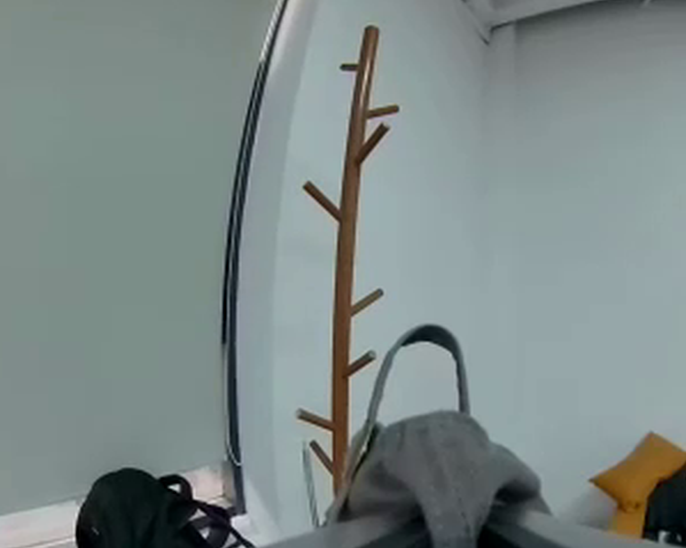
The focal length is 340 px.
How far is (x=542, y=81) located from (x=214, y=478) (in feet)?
7.06

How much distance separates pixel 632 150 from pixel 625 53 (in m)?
0.50

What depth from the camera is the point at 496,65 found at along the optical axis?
1.50m

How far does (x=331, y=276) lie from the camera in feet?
3.30

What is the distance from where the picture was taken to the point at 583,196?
46.46 inches

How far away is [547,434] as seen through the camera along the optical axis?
113.9cm

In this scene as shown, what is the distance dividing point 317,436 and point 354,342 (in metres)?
0.30

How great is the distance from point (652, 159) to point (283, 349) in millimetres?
1483

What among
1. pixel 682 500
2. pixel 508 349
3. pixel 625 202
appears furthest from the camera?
pixel 508 349

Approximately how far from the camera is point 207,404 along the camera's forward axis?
1.01 meters

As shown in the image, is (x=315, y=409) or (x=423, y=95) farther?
(x=423, y=95)

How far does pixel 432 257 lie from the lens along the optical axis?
1281mm

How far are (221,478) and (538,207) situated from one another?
164.7cm

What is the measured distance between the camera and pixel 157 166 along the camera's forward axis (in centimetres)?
92.5

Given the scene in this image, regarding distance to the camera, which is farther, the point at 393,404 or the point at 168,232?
the point at 393,404

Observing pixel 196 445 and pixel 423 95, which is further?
pixel 423 95

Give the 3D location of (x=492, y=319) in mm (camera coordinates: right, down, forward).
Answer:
(638, 188, 1394)

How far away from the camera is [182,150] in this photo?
3.157 ft

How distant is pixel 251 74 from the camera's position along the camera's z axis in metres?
1.06

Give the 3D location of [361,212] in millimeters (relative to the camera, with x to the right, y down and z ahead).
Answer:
(52, -189, 1083)

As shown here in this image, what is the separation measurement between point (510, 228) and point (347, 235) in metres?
1.04

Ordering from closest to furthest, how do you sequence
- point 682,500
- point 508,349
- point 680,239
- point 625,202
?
point 682,500
point 680,239
point 625,202
point 508,349

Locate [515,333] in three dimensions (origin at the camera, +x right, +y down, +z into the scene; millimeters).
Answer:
(717, 240, 1318)
